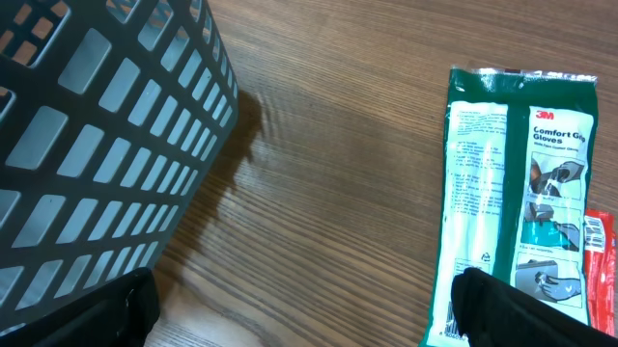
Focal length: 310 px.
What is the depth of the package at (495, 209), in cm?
27.5
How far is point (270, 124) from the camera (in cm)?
34.3
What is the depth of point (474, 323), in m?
0.088
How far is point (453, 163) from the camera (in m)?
0.304
